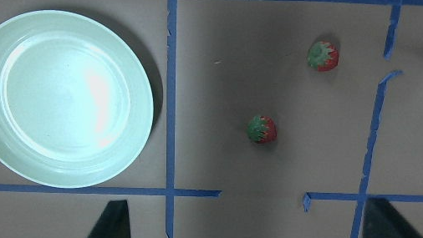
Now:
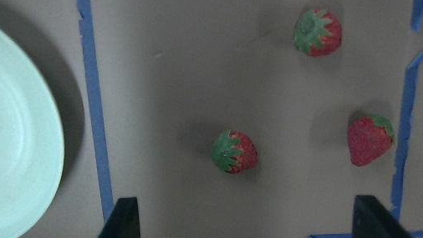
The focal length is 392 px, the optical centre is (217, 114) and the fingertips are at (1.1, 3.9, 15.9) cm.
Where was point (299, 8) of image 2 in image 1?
[312, 40]
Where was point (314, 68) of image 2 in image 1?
[319, 79]
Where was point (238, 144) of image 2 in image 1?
[265, 124]
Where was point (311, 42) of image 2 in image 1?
[319, 62]
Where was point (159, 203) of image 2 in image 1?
[205, 162]
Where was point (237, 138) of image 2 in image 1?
[265, 120]
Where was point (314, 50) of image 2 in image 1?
[320, 67]
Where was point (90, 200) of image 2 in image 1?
[158, 158]
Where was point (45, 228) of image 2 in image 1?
[128, 174]
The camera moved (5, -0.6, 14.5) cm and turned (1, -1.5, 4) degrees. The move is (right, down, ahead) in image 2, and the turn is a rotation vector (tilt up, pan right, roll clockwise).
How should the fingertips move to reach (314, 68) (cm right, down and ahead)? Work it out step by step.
Same point in image 1: (319, 79)
Lens distortion: small, but the point shifts too little to triangulate reliably
Estimated depth ≈ 28.9 cm
Right of the camera = (x - centre x) · depth / focal length = (314 - 217) · 28.9 / 392 = 7.2 cm
Down from the camera = (y - centre y) · depth / focal length = (68 - 114) · 28.9 / 392 = -3.4 cm
Offset = (right, down, depth) - fingertips = (7.2, -3.4, 28.9) - (1.1, 3.9, 15.9) = (6.1, -7.3, 13.0) cm
Between the fingers? no
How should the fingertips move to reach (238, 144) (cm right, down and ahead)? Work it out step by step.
Same point in image 1: (265, 124)
Lens distortion: small
With the camera's turn undone = (265, 124) rotated by (-1, 1.5, -4) degrees = (276, 127)
Parallax in x = 276 - 238 = 38 px
Pixels from centre = 276 - 217 = 59 px
Depth = (focal length · move right - pixels from centre · move ahead) / parallax = (392 · 5 - 59 · 14.5) / 38 = (1960 - 855.5) / 38 = 1104.5 / 38 = 29.1 cm
Right of the camera = (x - centre x) · depth / focal length = (238 - 217) · 29.1 / 392 = 1.6 cm
Down from the camera = (y - centre y) · depth / focal length = (144 - 114) · 29.1 / 392 = 2.2 cm
Offset = (right, down, depth) - fingertips = (1.6, 2.2, 29.1) - (1.1, 3.9, 15.9) = (0.5, -1.7, 13.2) cm
Between the fingers? no
